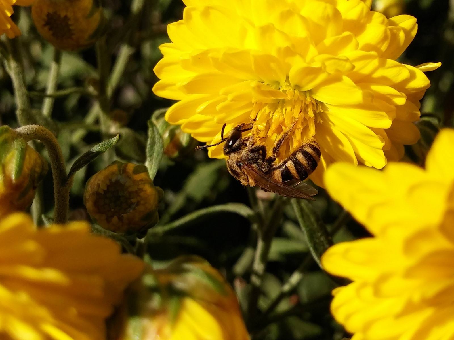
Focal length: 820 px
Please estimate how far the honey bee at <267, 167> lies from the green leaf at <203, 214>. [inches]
0.6 inches
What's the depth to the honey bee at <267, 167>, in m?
0.091 metres
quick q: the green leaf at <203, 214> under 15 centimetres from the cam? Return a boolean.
true
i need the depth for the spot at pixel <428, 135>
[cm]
9.3 centimetres
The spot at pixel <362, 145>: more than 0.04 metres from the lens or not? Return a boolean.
true
